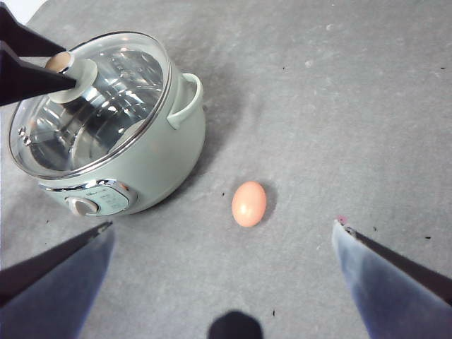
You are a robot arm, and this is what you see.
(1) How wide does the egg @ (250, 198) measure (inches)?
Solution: Probably around 1.6 in.
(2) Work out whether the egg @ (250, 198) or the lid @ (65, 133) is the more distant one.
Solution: The lid is further.
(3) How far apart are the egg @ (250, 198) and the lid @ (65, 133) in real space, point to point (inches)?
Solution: Somewhere around 11.6 in.
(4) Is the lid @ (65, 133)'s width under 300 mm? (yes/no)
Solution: Yes
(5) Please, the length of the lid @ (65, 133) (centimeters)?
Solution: Looks like 23.2 cm.
